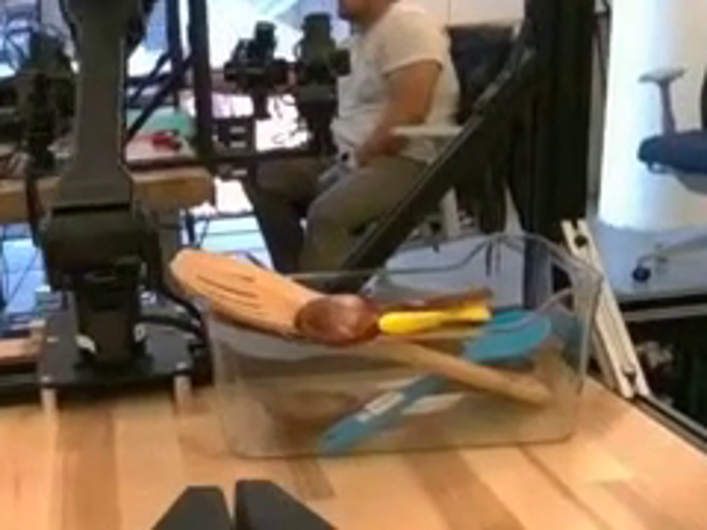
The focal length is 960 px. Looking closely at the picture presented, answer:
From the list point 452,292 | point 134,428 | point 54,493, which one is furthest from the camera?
point 452,292

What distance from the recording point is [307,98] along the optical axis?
293.6cm

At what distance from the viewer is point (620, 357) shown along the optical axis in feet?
2.45

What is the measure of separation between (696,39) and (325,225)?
6.398 ft

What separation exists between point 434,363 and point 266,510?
1.828ft

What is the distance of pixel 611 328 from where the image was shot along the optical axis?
2.489ft

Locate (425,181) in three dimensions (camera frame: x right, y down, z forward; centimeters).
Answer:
(5.1, -6.4, 78.2)

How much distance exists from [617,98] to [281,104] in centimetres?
164.0

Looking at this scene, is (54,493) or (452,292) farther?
(452,292)

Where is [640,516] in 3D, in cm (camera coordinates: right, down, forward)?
(15.3, 13.9, 55.2)

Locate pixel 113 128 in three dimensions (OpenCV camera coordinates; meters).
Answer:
(-0.192, -0.110, 0.758)

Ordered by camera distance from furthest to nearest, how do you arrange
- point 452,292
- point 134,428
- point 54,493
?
point 452,292 > point 134,428 > point 54,493

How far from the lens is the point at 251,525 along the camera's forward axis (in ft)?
0.29

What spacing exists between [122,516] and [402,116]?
2.52 m

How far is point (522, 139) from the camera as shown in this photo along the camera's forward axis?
31.42 inches

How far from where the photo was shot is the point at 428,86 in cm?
301.9

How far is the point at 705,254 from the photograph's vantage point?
396.0 cm

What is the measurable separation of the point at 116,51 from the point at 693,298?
0.53 m

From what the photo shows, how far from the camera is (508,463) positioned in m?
0.62

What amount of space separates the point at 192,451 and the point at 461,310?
21.7 centimetres

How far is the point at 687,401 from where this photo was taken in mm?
864
